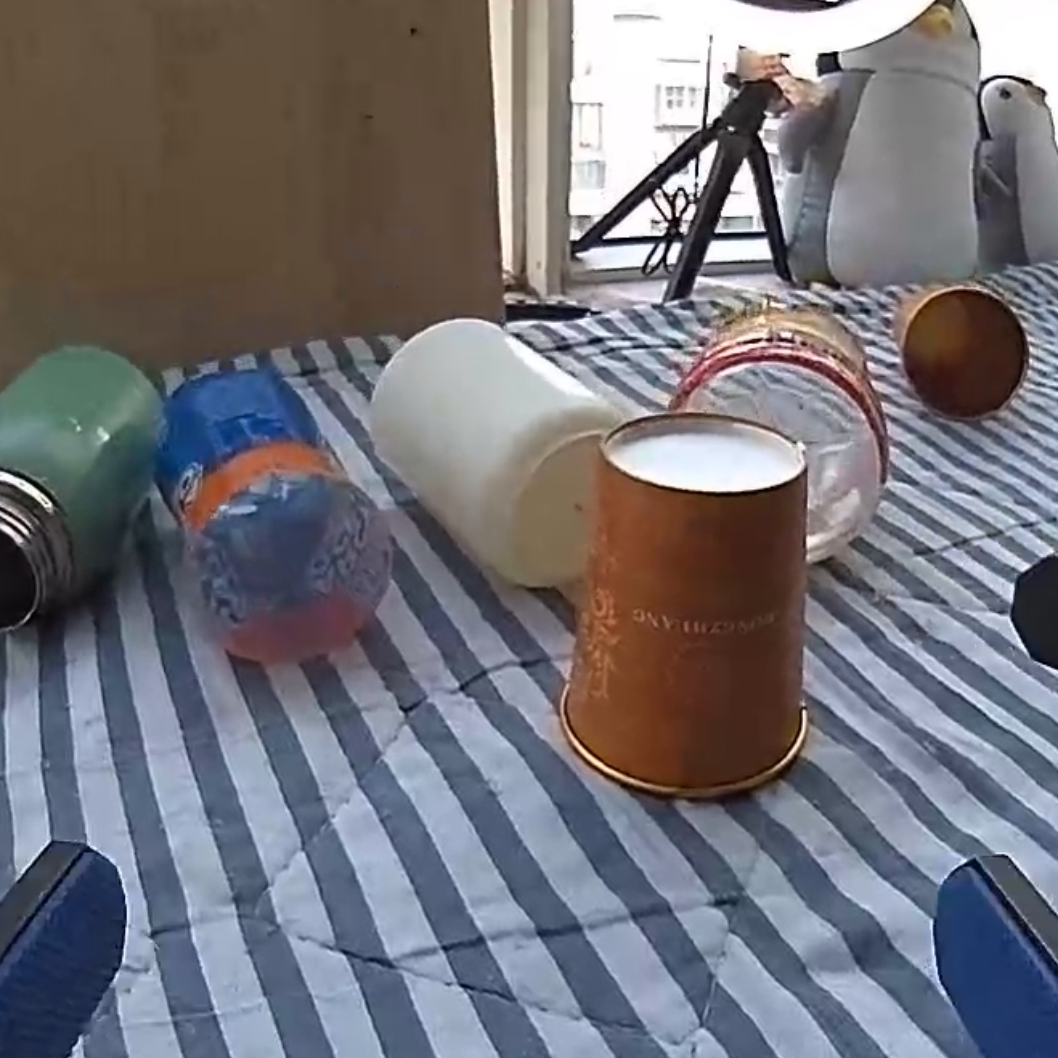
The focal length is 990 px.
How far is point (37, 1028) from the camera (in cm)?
8.3
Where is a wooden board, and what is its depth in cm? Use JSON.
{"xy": [129, 55], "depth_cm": 48.0}
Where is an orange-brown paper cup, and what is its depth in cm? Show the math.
Pixel: (683, 700)
Edges: (683, 413), (683, 797)
Size in the image = 797 - 413 = 384 px
Actual size: about 9.8 cm
Distance = focal length * actual size / size in the image = 990 * 9.8 / 384 = 25.3 cm
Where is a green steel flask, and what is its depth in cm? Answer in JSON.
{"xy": [40, 490], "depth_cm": 29.8}
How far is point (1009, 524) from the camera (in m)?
0.39
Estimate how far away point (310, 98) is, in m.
0.53
